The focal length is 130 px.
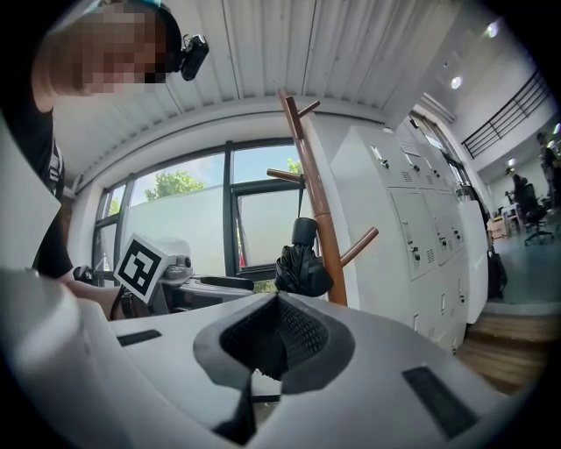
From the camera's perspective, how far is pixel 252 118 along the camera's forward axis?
1.15m

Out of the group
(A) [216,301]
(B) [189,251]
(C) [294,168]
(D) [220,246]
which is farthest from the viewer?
(C) [294,168]

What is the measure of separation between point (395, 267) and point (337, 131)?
1.37m

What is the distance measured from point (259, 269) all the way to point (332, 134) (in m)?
1.48

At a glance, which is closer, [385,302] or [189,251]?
[385,302]

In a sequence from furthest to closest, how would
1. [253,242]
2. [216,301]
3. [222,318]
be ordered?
[253,242] > [216,301] > [222,318]

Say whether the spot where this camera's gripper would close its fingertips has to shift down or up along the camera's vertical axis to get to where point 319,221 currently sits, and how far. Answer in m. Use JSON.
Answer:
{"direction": "up", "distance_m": 0.061}

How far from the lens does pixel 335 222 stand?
106.3 cm

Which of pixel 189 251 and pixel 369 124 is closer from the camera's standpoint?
pixel 189 251

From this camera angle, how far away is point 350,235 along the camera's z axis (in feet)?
2.83

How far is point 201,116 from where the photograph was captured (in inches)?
41.12

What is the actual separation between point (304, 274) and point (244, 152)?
1619 mm

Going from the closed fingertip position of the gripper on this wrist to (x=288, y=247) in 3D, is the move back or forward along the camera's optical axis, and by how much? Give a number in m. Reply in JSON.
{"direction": "forward", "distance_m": 0.105}

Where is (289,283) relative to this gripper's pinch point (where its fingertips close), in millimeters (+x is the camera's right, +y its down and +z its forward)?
(21, 32, 80)

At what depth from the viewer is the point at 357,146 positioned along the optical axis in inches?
24.82

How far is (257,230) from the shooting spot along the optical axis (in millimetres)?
1262

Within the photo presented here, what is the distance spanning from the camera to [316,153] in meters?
1.23

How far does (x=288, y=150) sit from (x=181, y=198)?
1.34 metres

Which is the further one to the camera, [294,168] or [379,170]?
[294,168]

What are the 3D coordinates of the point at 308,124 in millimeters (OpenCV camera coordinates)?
(322, -1159, 1281)

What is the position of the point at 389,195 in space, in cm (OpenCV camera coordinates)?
(51.0, -14.5, 50.4)

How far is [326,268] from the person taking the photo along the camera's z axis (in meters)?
0.21

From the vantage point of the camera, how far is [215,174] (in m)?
1.30

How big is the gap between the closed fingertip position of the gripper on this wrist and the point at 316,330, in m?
0.05

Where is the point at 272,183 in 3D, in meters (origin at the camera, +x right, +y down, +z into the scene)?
(-0.075, -0.407, 1.230)

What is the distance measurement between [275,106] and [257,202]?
3.505 ft

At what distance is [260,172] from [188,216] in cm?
88.6
